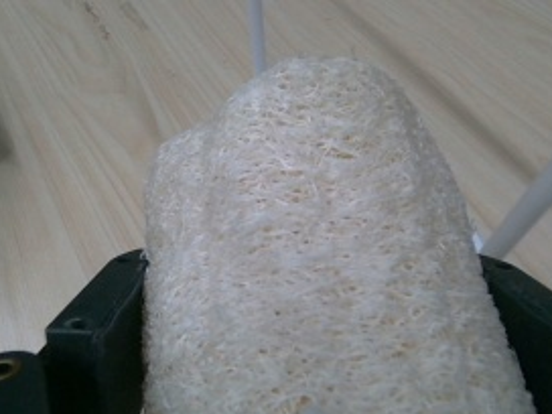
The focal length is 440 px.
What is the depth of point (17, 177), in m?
0.253
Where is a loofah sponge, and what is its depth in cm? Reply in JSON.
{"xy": [333, 374], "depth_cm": 5.9}
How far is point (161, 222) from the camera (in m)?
0.084
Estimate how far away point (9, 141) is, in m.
0.268
